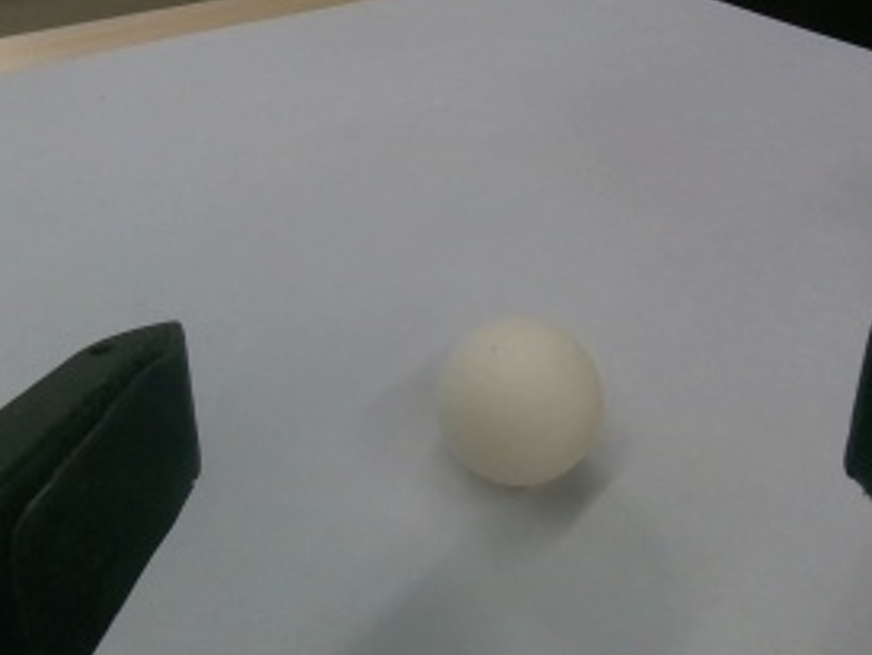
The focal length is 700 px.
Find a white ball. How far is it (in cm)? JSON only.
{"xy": [522, 400], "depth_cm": 15.2}
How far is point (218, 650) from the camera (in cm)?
13.9
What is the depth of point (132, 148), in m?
0.279
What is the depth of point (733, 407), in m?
0.200
